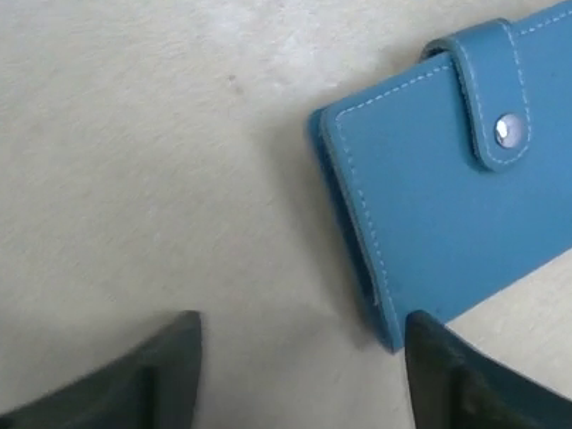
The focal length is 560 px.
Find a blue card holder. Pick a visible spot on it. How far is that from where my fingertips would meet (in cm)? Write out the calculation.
Where the fingertips would meet: at (302, 322), depth ~ 15.0 cm
Blue card holder: at (482, 157), depth ~ 15.3 cm
Ahead = object depth - fingertip depth = 15.3 - 15.0 = 0.3 cm
Right of the fingertips ~ 4.9 cm
Down from the fingertips ~ -4.5 cm
Total distance = sqrt(ahead**2 + right**2 + down**2) = sqrt(0.3**2 + 4.9**2 + (-4.5)**2) = 6.7 cm
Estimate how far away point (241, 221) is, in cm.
15.2
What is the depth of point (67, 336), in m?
0.139
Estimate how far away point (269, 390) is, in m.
0.165
